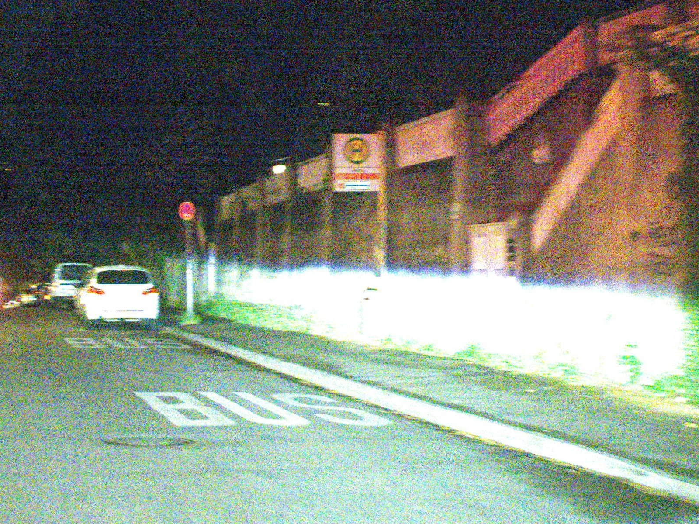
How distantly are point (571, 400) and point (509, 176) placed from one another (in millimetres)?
6536

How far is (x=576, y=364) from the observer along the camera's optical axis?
665 inches

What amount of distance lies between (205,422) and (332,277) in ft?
48.0

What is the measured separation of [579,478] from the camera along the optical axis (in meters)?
10.5

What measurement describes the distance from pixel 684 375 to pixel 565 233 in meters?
3.34

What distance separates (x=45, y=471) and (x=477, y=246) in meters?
10.8

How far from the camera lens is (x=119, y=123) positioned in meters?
59.8

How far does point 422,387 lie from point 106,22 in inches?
1885

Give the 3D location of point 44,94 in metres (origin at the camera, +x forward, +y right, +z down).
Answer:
(65.25, -13.30, -7.29)

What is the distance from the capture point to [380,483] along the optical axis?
10.2m

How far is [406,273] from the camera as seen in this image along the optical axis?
23885 mm

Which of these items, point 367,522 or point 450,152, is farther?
point 450,152

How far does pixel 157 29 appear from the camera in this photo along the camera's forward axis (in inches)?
2486

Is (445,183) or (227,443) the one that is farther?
(445,183)

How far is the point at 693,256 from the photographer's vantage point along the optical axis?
14681 mm

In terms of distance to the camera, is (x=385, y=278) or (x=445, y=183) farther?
(x=385, y=278)

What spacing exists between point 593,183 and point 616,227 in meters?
1.03

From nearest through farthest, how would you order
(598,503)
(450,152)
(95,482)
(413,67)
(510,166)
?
(598,503) < (95,482) < (510,166) < (450,152) < (413,67)

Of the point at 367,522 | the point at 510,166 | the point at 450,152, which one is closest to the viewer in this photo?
the point at 367,522

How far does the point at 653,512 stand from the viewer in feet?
29.8

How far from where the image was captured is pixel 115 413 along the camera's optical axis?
1504 cm

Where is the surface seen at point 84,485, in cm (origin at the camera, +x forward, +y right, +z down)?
(1006, -178, 149)

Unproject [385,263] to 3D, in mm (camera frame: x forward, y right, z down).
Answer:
(25123, 596, 24)
